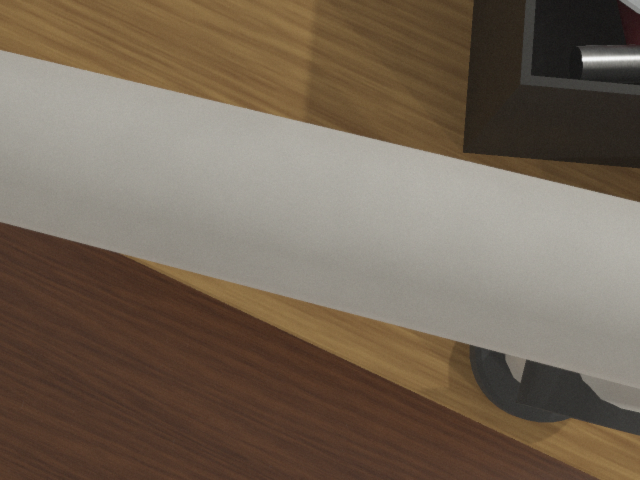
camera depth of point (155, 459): 155 cm
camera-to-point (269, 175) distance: 36 cm
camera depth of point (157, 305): 157 cm
